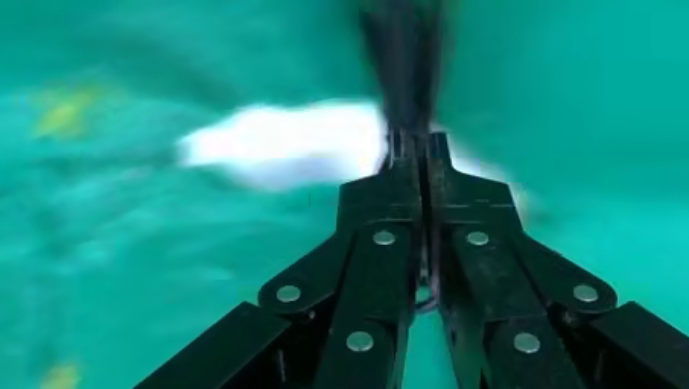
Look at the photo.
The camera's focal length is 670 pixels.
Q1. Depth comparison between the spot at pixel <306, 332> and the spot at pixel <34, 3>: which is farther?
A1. The spot at pixel <34, 3>

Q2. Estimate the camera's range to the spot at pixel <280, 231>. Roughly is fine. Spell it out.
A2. Sixteen centimetres

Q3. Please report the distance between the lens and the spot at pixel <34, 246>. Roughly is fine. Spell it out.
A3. Fifteen centimetres

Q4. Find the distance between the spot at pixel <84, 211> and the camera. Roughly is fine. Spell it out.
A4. Fifteen centimetres

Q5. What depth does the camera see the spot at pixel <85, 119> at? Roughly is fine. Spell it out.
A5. Fifteen centimetres

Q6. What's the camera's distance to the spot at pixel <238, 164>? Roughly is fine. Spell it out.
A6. Sixteen centimetres

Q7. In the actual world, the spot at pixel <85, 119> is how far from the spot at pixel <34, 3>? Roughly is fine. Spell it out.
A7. Three centimetres

